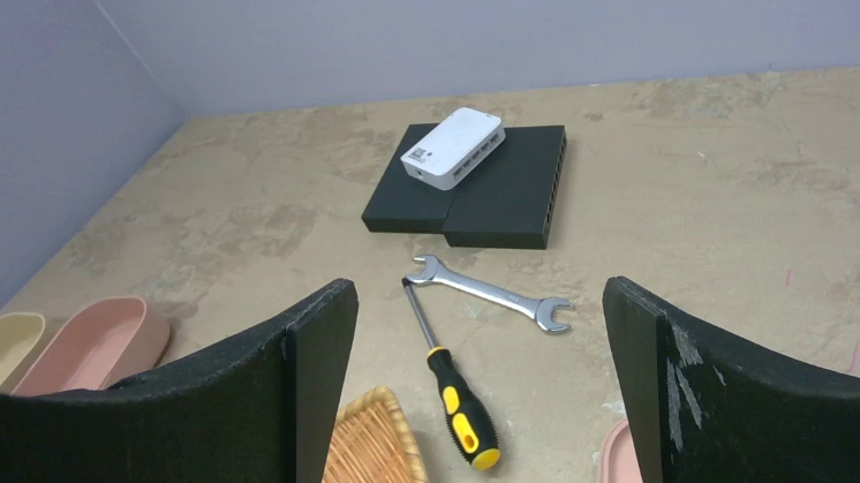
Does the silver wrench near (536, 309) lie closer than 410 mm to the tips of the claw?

Yes.

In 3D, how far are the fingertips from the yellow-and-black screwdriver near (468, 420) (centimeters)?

Around 23.2 cm.

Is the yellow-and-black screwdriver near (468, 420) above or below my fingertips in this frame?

Below.

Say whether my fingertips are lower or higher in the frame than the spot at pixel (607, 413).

Higher.

